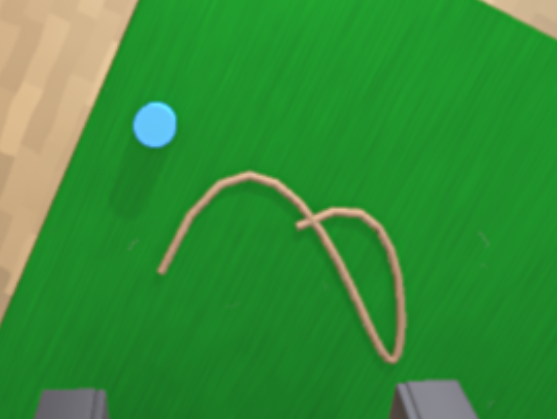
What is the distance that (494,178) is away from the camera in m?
0.45

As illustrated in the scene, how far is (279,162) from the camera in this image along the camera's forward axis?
1.404 feet

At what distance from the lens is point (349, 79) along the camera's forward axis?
1.389ft

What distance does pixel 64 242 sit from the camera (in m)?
0.42

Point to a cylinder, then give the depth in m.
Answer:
(155, 124), 0.390 m

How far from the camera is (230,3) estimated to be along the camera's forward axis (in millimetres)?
404

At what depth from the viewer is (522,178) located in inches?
17.78

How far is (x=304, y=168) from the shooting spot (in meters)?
0.43
